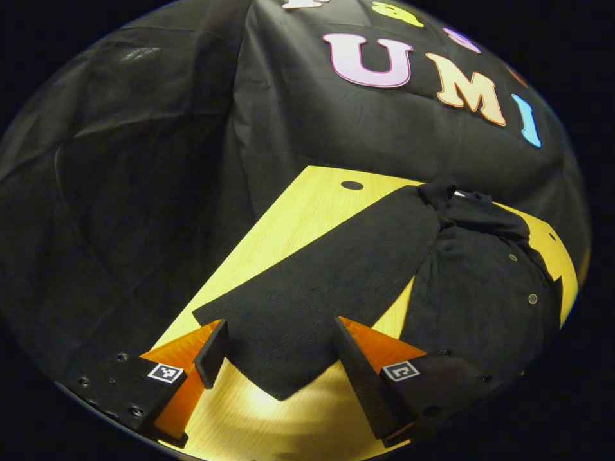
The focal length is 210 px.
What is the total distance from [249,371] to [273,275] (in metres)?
0.11

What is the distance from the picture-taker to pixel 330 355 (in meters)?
0.12

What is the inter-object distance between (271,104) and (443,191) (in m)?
0.66

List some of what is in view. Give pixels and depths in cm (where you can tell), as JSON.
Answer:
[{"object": "garment", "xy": [469, 302]}, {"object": "wooden desk", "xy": [295, 224], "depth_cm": 29.3}]

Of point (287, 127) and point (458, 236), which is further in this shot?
point (287, 127)

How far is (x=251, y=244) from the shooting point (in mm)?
251

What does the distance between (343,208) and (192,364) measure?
31.6 cm

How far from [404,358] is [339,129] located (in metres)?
0.70

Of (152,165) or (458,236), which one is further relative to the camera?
(152,165)

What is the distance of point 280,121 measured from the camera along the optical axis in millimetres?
647

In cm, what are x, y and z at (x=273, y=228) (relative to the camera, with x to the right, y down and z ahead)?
(-4.8, -0.3, 28.4)

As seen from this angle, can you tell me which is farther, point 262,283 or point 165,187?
point 165,187

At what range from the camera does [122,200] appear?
269 mm

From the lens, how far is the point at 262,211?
87.6cm

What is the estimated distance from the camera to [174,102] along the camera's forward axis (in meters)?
0.31

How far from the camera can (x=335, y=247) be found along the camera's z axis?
0.23m

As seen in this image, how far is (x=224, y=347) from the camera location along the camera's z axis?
0.11m

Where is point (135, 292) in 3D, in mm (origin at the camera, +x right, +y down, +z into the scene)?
(-389, 165, 322)
